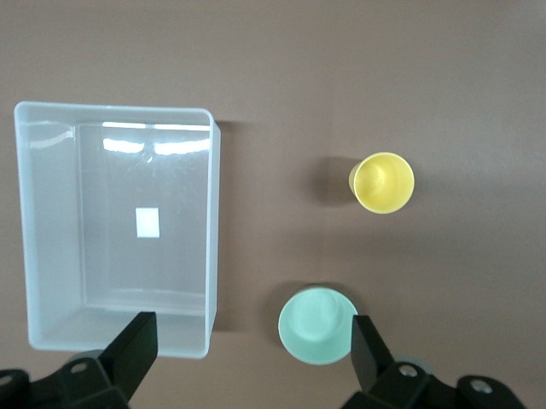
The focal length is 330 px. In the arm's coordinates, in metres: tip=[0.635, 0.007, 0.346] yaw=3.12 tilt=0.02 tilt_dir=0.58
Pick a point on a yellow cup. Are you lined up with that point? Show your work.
Yellow cup: at (381, 182)
Going straight down, the gripper lands at: (273, 226)
Error right in the picture ~ 0.165 m
Error up in the picture ~ 0.064 m
Picture right, in the arm's axes = (cos(yaw), sin(yaw)) = (cos(3.12), sin(3.12)) = (-1.000, 0.022)
Picture up, in the arm's axes = (-sin(yaw), cos(yaw)) = (-0.022, -1.000)
Move = error right * picture right + error up * picture up = 0.165 * (-1.000, 0.022) + 0.064 * (-0.022, -1.000) = (-0.166, -0.060) m
Target = tip + move = (0.635, 0.007) + (-0.166, -0.060) = (0.469, -0.053) m
Length of the move = sqrt((-0.166)**2 + (-0.060)**2) = 0.177 m
Lined up (within 0.02 m)? 0.177 >= 0.02, so no
